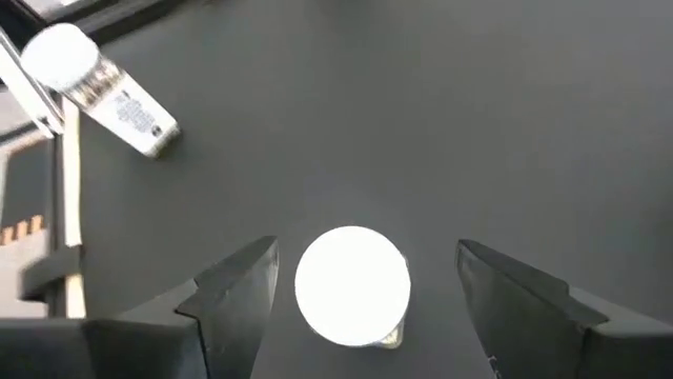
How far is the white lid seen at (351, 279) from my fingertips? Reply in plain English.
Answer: Distance from the fingertips to the white lid seen at (351, 279): 2.8 centimeters.
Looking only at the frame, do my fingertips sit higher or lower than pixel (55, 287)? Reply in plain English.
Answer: In the frame, the fingertips appear higher than pixel (55, 287).
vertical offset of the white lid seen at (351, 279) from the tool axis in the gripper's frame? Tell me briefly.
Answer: Shift 2.3 centimeters down.
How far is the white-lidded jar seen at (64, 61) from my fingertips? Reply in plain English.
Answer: Distance from the fingertips to the white-lidded jar seen at (64, 61): 25.4 centimeters.
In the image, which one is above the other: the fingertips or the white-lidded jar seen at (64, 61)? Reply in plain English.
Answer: The white-lidded jar seen at (64, 61) appears above the fingertips in the image.
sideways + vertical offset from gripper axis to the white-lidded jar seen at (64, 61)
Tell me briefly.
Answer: Shift 19.6 centimeters left and 5.8 centimeters up.
